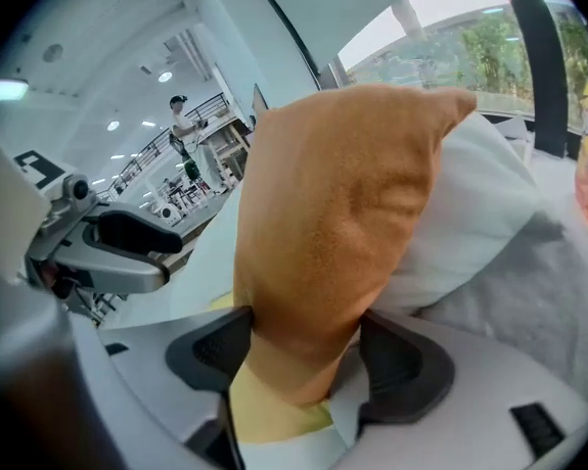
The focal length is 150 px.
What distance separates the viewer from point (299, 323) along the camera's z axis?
7.0cm

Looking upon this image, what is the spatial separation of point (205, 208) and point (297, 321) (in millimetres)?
2493

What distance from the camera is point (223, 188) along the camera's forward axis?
2.285m

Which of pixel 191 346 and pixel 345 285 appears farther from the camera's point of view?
pixel 345 285

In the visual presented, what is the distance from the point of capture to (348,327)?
71 mm

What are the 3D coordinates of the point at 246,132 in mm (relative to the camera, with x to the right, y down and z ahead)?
(-639, -1363, 1806)

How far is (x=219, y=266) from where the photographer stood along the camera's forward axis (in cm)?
45.9

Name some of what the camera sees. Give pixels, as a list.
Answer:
- cushion [337,213]

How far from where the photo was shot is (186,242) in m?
1.749

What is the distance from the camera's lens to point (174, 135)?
1.662 m

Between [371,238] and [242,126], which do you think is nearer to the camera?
[371,238]

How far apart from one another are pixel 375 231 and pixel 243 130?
7.626ft

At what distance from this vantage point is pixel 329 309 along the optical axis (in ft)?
0.216

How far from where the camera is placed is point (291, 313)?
70mm

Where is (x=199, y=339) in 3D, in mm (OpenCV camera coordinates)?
(-35, 38, 45)

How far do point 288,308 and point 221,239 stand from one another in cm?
48.4

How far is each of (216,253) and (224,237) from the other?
60mm

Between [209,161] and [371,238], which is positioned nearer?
[371,238]
